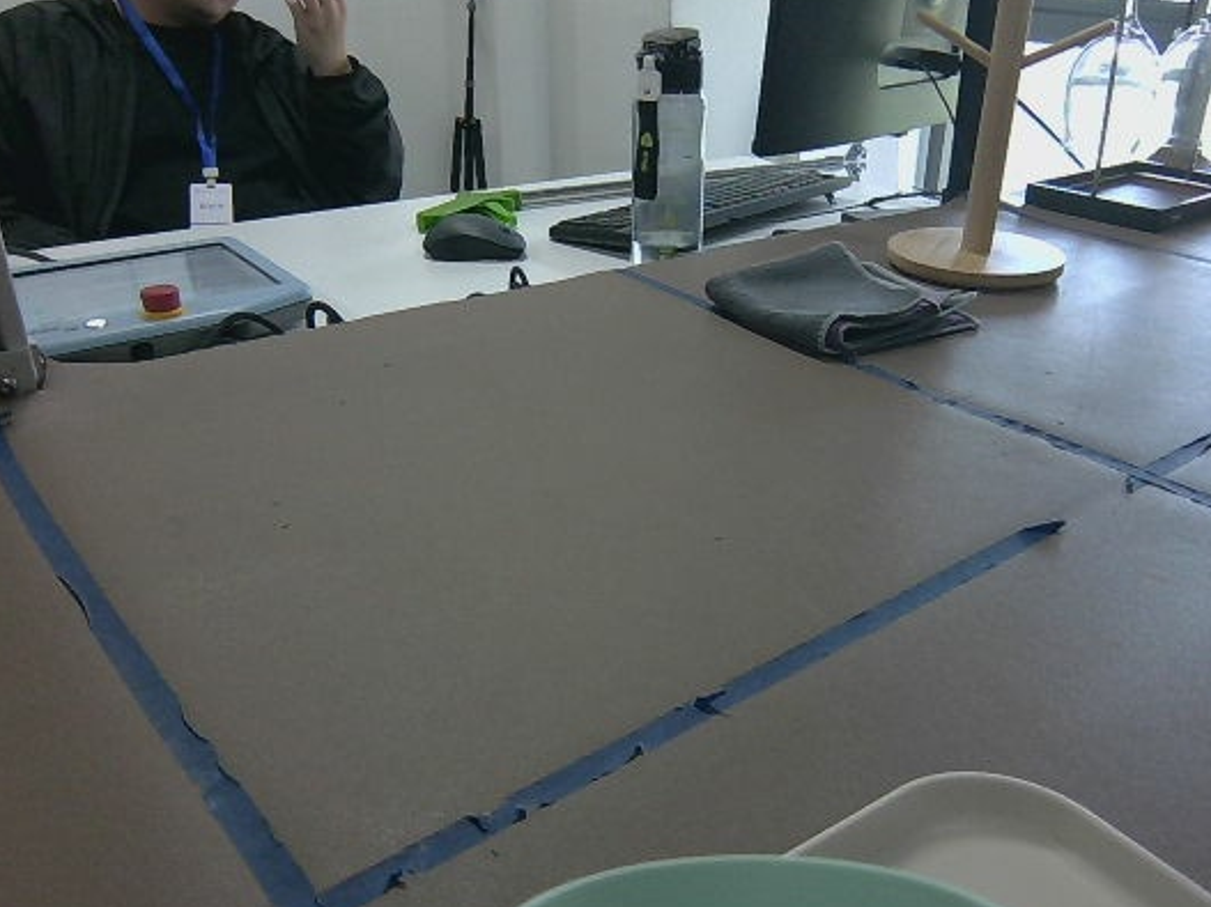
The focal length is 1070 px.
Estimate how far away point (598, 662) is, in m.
0.349
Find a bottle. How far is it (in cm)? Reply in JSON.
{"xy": [669, 60], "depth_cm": 95.1}
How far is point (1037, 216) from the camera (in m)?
0.950
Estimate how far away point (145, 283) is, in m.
0.926
